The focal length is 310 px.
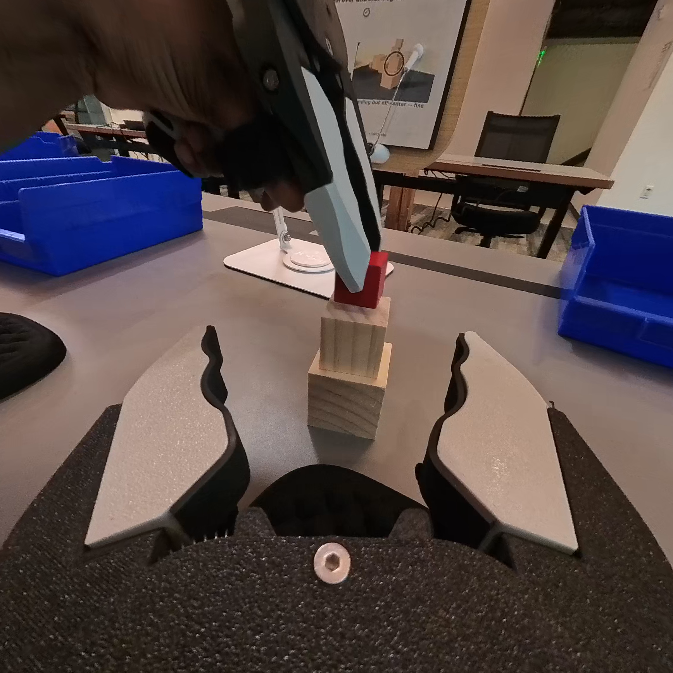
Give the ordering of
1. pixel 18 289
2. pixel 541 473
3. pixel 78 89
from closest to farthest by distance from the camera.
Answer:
pixel 541 473 → pixel 78 89 → pixel 18 289

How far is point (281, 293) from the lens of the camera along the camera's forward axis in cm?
40.0

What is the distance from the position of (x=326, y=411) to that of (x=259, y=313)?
18.2 cm

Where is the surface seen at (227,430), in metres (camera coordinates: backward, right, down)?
(-0.076, -0.027, 0.023)

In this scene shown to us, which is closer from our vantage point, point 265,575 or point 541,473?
point 265,575

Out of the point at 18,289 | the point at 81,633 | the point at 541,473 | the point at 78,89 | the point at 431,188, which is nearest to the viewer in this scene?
the point at 81,633

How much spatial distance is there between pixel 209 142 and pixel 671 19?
5577 mm

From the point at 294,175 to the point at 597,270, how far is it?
59.0 cm

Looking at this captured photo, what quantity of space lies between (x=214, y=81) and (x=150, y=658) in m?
0.175

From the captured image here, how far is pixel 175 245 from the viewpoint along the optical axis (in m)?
0.518

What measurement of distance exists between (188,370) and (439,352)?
0.266m

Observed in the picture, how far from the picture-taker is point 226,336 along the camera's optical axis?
0.313 meters

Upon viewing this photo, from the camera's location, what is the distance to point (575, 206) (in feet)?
14.827

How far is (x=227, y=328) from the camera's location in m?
0.325

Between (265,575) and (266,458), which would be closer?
(265,575)

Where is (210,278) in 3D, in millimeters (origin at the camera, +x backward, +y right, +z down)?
(-421, -169, -76)

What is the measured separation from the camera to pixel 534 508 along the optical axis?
6.0 cm

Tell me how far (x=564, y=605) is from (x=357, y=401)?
15.6 centimetres

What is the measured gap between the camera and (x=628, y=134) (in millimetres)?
3371

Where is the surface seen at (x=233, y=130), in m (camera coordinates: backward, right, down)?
(-0.139, -0.045, -0.089)

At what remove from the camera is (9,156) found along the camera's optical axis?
0.668 meters

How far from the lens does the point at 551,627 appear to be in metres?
0.042
